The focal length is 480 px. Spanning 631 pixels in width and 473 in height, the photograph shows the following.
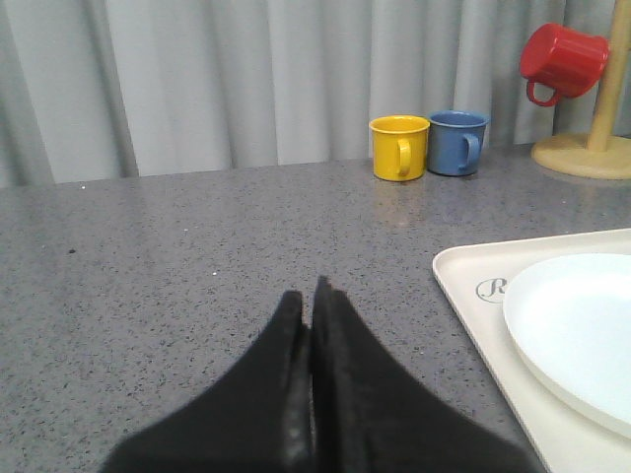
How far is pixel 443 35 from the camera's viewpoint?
0.668m

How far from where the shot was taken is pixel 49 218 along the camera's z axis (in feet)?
1.919

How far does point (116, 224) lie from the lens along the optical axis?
0.561 meters

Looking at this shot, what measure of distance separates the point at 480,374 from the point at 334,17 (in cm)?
49.7

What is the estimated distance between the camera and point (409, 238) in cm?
49.5

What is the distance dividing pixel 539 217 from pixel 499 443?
514mm

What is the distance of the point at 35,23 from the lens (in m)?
0.595

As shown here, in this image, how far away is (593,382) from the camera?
0.307 metres

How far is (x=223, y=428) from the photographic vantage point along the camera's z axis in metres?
0.063

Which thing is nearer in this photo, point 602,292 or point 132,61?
point 602,292

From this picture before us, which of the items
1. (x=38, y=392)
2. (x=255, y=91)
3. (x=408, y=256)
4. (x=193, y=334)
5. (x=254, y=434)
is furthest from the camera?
(x=255, y=91)

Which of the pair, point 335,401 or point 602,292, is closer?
point 335,401

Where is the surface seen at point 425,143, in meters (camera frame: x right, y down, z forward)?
(0.141, -0.092, 0.624)

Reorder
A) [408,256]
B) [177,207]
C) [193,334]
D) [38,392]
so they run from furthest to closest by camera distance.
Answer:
[177,207] → [408,256] → [193,334] → [38,392]

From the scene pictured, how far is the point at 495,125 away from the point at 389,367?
72.7cm

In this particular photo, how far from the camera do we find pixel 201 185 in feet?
2.154

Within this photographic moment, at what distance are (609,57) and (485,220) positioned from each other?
0.272 metres

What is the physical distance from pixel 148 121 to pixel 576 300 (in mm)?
552

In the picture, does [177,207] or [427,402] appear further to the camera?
[177,207]

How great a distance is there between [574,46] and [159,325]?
53.7 cm

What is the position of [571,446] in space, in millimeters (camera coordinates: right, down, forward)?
(141, 128, 269)

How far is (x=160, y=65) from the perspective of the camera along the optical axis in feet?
2.076

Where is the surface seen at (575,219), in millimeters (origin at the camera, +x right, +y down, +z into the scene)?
(275, 5, 518)
